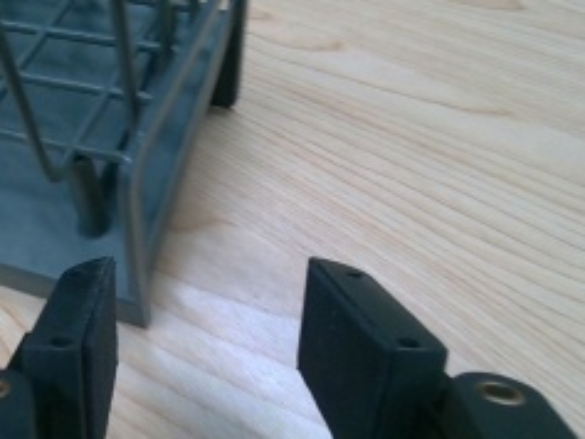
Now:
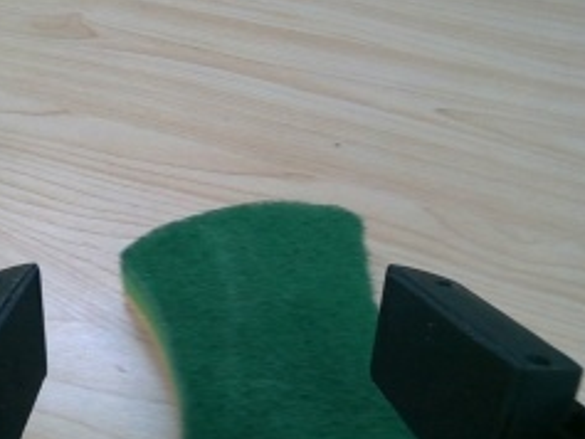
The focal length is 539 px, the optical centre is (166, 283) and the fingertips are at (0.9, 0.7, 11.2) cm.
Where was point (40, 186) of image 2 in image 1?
[492, 216]
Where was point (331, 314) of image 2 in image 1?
out of view
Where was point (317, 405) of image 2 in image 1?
out of view
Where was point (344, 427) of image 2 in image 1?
out of view
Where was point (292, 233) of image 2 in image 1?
out of view
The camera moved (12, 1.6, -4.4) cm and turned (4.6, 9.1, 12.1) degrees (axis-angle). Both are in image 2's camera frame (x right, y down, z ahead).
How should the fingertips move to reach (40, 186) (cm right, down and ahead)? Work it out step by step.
Same point in image 1: (492, 216)
Lens distortion: small
Corrected for the turn = (492, 216) rotated by (-4.6, -9.1, -12.1) degrees = (368, 210)
Shift in x = 368 - 40 = 328 px
Pixels from centre = 368 - 166 = 202 px
Depth = (focal length * move right - pixels from centre * move ahead) / shift = (539 * 12 - 202 * (-4.4)) / 328 = (6468 - (-888.8)) / 328 = 7356.8 / 328 = 22.4 cm
Right of the camera = (x - centre x) * depth / focal length = (40 - 166) * 22.4 / 539 = -5.2 cm
Down from the camera = (y - centre y) * depth / focal length = (186 - 283) * 22.4 / 539 = -4.0 cm
Offset = (right, down, depth) - fingertips = (-5.2, -4.0, 22.4) - (0.9, 0.7, 11.2) = (-6.1, -4.7, 11.2) cm
Between the fingers? no
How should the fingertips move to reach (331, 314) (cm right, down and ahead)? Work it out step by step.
Same point in image 1: out of view, so can't triangulate
Depth: about 14.7 cm
Right of the camera = (x - centre x) * depth / focal length = (331 - 166) * 14.7 / 539 = 4.5 cm
Down from the camera = (y - centre y) * depth / focal length = (314 - 283) * 14.7 / 539 = 0.8 cm
Offset = (right, down, depth) - fingertips = (4.5, 0.8, 14.7) - (0.9, 0.7, 11.2) = (3.6, 0.1, 3.5) cm
Between the fingers? no
